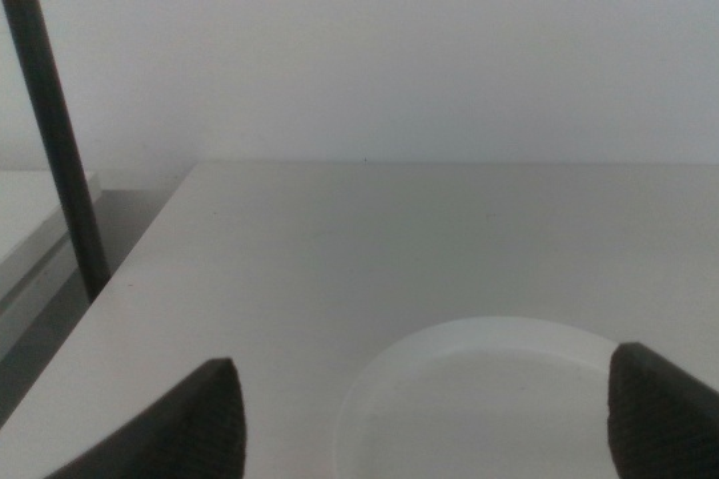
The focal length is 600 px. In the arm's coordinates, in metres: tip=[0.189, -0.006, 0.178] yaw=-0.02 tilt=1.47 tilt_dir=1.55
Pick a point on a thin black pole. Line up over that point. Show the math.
Thin black pole: at (75, 213)
Spot straight below the gripper: below the image
Offset right in the image ≈ -0.233 m
Offset up in the image ≈ 0.293 m
Image right, in the arm's axes = (cos(yaw), sin(yaw)) = (cos(-0.02), sin(-0.02)) = (1.000, -0.020)
Image up, in the arm's axes = (-sin(yaw), cos(yaw)) = (0.020, 1.000)
Move = offset right × image right + offset up × image up = -0.233 × (1.000, -0.020) + 0.293 × (0.020, 1.000) = (-0.227, 0.298) m
Target = tip + move = (0.189, -0.006) + (-0.227, 0.298) = (-0.038, 0.292) m
Distance to move = √((-0.227)² + 0.298²) = 0.375 m
Lined up already (within 0.02 m)? 0.375 ≥ 0.02, so no
